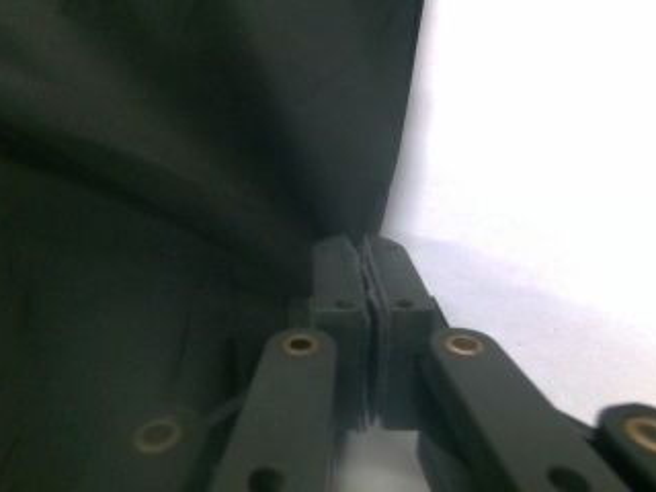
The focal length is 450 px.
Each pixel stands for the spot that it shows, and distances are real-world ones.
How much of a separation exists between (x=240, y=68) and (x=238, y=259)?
7.2cm

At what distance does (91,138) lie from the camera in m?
0.161

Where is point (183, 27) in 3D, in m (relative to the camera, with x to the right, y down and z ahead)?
(-0.057, -0.086, 0.173)

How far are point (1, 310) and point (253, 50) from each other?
0.123 meters

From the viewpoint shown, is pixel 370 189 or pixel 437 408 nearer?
pixel 437 408

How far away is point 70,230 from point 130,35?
0.083 metres

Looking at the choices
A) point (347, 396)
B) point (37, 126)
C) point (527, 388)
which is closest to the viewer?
point (527, 388)

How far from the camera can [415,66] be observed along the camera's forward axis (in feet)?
0.561

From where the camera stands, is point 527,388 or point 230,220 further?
point 230,220

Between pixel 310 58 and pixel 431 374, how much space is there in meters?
0.132

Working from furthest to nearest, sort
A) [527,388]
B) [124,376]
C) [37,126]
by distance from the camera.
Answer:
[37,126] > [124,376] > [527,388]

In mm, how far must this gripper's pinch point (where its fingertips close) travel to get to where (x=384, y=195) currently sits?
43

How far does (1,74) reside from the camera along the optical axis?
174 mm

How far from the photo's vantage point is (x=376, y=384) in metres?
0.083

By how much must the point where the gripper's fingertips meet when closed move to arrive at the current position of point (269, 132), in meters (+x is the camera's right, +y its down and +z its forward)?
(-0.026, -0.046, 0.043)

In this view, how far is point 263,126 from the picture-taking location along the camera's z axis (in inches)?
6.19

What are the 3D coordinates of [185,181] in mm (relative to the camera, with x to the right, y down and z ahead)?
(-51, -23, 157)

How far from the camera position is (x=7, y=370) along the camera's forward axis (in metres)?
0.125

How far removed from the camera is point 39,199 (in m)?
0.163

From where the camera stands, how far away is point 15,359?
0.127 m

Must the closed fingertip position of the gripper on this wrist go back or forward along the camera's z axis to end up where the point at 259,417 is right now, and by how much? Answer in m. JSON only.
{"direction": "back", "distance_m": 0.058}

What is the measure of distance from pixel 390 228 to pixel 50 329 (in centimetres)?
10.9

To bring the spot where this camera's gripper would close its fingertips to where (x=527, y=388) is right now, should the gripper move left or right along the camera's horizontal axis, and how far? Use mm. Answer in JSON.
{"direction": "right", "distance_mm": 21}

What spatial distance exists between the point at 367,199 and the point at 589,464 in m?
0.105

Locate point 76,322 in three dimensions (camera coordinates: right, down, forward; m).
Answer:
(-0.077, 0.024, 0.133)

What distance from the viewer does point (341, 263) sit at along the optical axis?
0.315 ft
